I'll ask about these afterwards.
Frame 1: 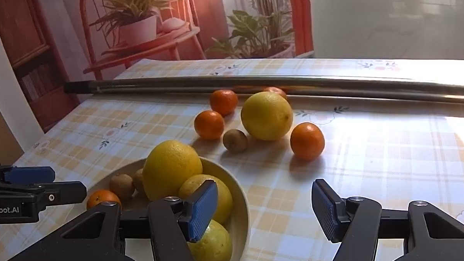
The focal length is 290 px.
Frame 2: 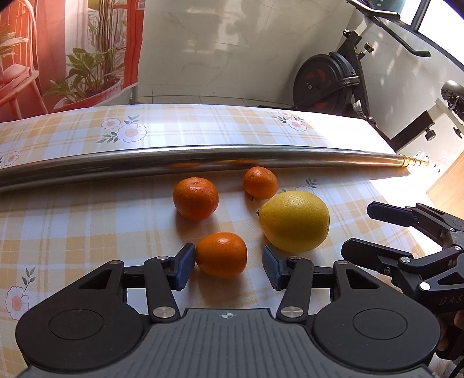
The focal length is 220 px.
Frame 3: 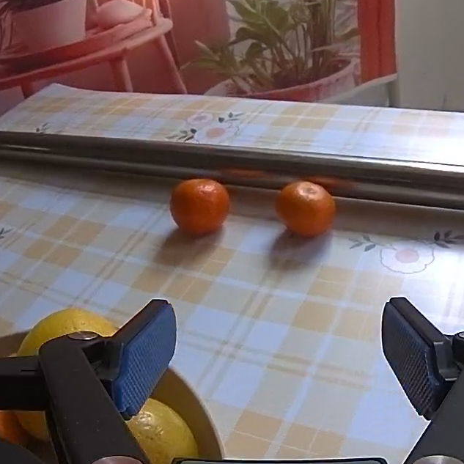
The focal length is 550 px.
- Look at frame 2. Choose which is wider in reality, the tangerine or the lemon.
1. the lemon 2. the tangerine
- 1
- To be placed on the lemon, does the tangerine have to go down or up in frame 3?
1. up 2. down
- 2
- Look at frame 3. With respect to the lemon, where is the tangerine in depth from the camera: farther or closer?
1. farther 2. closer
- 1
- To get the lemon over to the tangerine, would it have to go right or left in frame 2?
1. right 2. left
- 2
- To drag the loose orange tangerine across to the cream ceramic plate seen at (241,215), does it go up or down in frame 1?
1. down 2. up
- 1
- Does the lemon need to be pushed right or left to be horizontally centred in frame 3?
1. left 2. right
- 2
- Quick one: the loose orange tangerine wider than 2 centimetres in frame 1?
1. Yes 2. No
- 1
